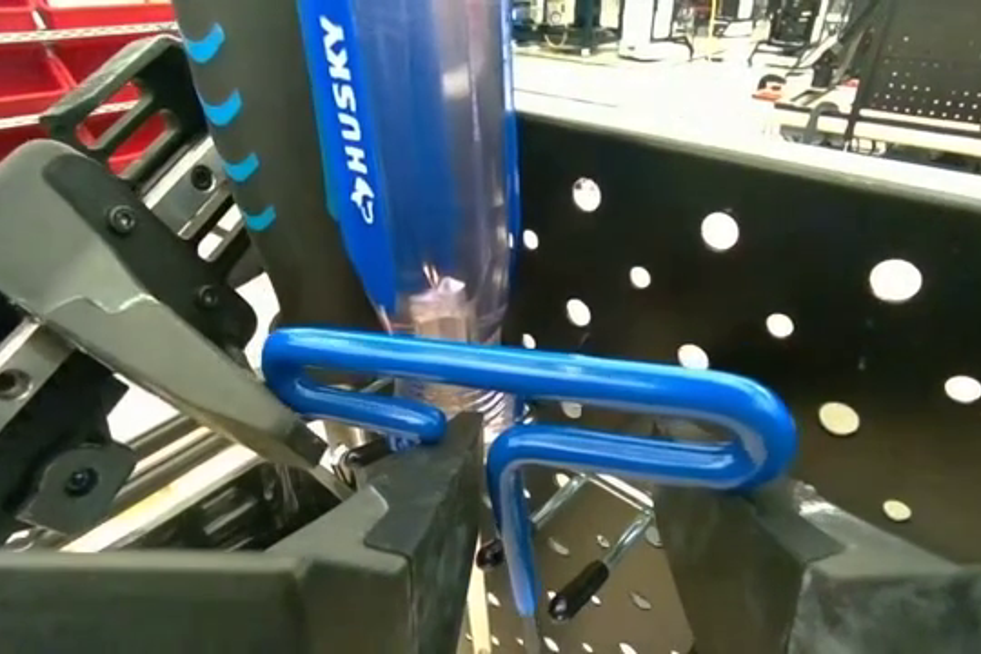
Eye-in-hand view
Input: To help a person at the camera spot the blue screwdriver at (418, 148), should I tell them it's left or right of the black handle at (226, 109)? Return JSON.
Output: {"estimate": "right"}
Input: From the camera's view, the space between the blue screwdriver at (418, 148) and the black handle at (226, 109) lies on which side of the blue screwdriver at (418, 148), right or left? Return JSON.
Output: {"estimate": "left"}
